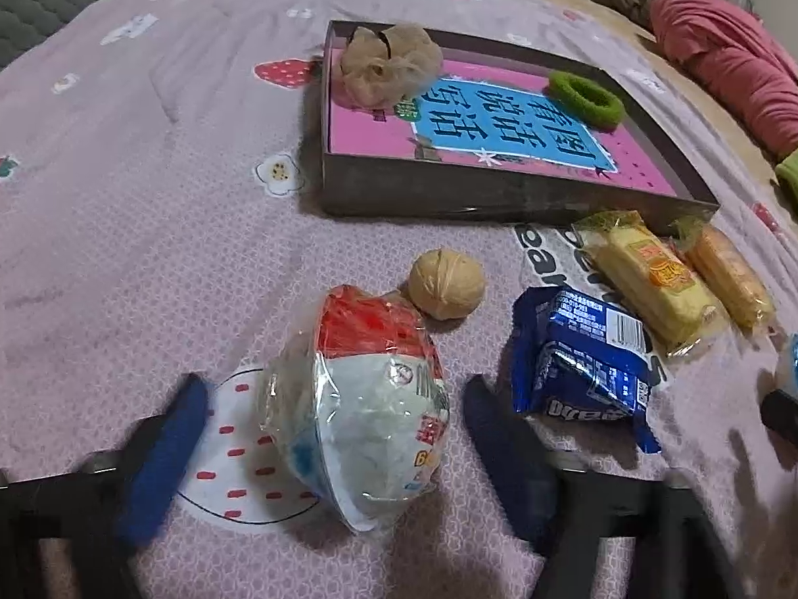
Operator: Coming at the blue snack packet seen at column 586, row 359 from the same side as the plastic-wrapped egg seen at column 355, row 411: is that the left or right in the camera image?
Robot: left
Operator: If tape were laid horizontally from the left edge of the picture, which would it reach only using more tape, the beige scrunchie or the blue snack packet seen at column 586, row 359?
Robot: the blue snack packet
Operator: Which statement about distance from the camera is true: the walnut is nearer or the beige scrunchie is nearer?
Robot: the walnut is nearer
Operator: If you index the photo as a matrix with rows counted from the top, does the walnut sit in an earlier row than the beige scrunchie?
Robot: no
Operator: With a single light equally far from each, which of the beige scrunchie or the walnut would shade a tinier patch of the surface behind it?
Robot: the walnut
